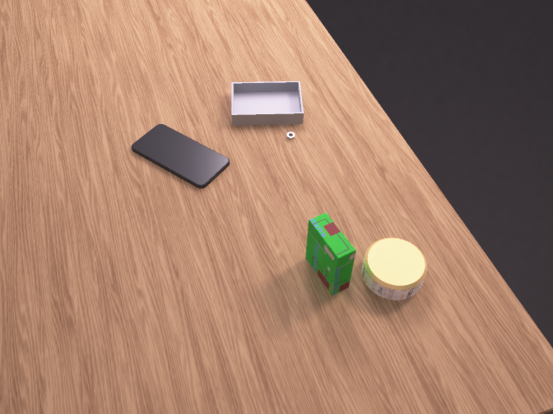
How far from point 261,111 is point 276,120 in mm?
42

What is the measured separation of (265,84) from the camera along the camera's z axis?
3.350 feet

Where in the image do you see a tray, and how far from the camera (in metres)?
(267, 103), 1.014 metres

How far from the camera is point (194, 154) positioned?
3.016 ft

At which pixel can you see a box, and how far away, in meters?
(329, 253), 0.711 meters

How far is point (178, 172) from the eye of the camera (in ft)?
2.93

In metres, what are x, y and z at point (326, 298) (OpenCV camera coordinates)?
(0.067, 0.124, 0.756)

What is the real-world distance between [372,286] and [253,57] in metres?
0.56

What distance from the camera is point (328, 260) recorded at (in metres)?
0.72

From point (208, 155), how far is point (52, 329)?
0.36 m

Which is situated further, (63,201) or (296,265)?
(63,201)

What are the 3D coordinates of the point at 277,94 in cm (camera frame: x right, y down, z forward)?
(0.2, -20.6, 102.9)

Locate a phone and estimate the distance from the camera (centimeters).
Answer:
(181, 155), 91.8 centimeters

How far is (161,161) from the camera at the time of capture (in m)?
0.91

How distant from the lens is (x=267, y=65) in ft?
3.58

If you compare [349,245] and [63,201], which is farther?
[63,201]

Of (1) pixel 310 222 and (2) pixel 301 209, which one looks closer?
(1) pixel 310 222

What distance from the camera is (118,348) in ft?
2.32

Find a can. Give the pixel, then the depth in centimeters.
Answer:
[394, 269], 74.6 centimeters

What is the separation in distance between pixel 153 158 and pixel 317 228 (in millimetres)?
334

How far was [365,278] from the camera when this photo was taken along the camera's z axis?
2.495 ft
